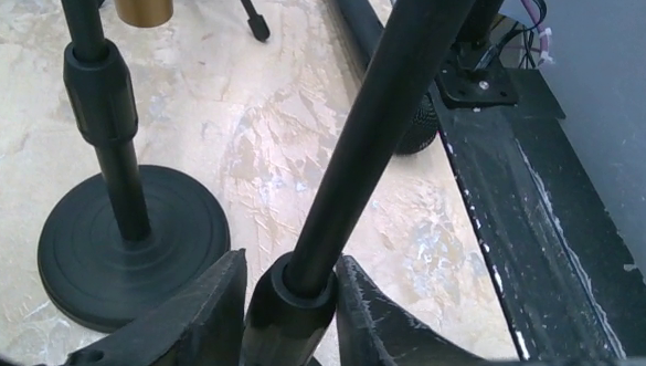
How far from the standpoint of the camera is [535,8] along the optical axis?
0.51m

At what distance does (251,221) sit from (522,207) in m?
0.20

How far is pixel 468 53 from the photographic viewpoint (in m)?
0.44

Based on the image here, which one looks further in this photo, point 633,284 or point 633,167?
point 633,167

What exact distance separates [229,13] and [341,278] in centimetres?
38.2

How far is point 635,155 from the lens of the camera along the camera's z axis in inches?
16.30

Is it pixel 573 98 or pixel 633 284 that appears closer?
pixel 633 284

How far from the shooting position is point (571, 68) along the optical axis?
476 mm

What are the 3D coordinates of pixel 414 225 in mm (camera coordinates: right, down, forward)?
(65, 30, 338)

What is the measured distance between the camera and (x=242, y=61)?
407 millimetres

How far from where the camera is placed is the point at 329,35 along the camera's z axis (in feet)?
1.48

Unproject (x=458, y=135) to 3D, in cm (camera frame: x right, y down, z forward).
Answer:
(11.2, -3.9, 39.5)

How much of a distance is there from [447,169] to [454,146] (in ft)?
0.08

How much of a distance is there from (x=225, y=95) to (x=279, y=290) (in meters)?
0.29

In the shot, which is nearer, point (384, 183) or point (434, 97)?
point (384, 183)

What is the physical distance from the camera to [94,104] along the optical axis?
0.18m

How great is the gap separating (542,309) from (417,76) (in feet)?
0.93

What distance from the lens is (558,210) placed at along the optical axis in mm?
360

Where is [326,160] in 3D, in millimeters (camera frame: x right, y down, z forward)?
(2, -17, 358)

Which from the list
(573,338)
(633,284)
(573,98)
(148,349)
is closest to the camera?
(148,349)

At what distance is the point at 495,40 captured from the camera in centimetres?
46.0

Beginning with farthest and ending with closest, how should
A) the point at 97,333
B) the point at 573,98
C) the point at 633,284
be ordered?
the point at 573,98
the point at 633,284
the point at 97,333

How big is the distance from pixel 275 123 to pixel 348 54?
115 mm
